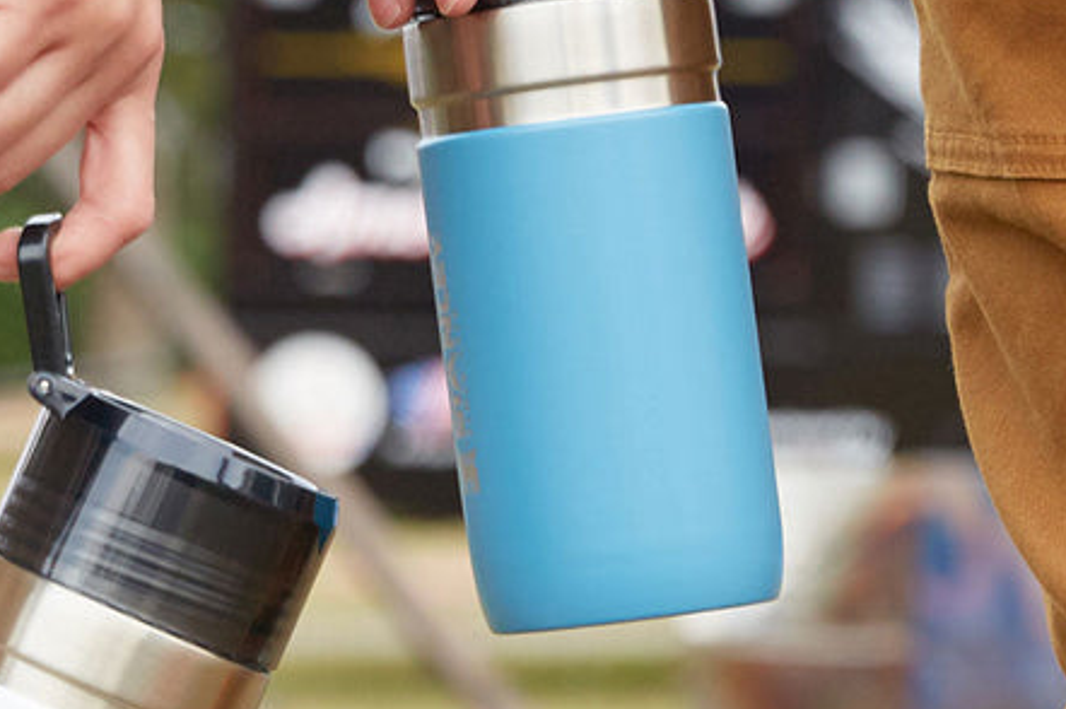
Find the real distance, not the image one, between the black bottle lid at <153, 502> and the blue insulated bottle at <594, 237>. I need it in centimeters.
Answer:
12.6
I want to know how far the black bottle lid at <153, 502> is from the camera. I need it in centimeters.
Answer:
108.9
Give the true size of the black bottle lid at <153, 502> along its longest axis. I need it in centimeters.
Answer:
10.4
